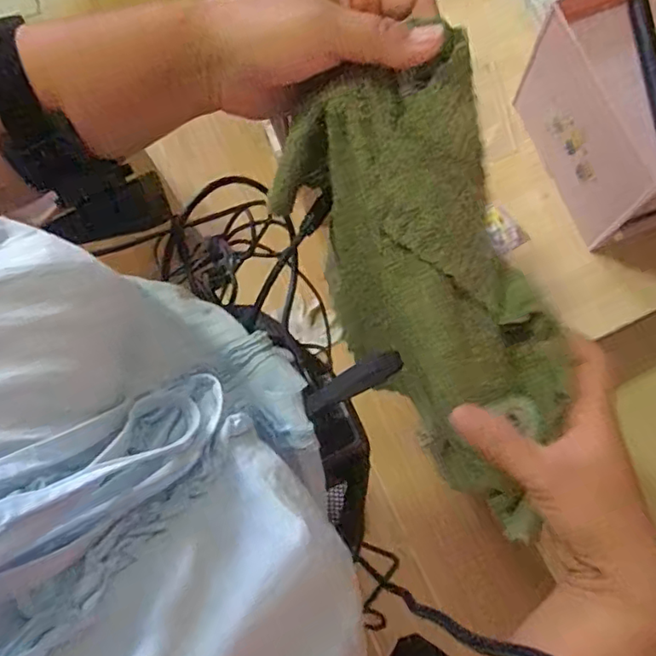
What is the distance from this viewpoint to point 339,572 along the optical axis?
0.780 feet

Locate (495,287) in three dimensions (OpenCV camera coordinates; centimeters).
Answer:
(8.9, -2.1, 29.4)

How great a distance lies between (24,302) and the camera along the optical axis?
0.642ft

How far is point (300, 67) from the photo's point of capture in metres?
0.272

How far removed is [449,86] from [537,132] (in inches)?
8.74

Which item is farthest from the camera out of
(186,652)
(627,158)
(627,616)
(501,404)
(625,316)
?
(625,316)

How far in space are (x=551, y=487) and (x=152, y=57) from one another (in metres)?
0.286

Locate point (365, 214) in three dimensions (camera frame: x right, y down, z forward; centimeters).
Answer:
(2.0, -5.9, 29.1)

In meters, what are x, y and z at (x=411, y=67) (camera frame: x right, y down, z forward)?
(0.040, -0.123, 0.266)

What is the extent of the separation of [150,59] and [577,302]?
1.172 ft

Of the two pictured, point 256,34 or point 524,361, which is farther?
point 524,361

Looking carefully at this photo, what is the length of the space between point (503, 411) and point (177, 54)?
248 mm

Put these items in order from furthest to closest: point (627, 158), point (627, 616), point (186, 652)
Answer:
point (627, 158) > point (627, 616) > point (186, 652)

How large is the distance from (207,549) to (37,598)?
0.204 feet

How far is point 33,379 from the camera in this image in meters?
0.186

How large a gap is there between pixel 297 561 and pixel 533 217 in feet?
1.224

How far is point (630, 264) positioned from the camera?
463 millimetres

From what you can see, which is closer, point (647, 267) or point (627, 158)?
point (627, 158)

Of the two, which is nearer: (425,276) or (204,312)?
(425,276)

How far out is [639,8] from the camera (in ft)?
1.293

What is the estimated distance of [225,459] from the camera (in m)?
0.241

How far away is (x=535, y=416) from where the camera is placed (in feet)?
1.016

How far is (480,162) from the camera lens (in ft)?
0.939
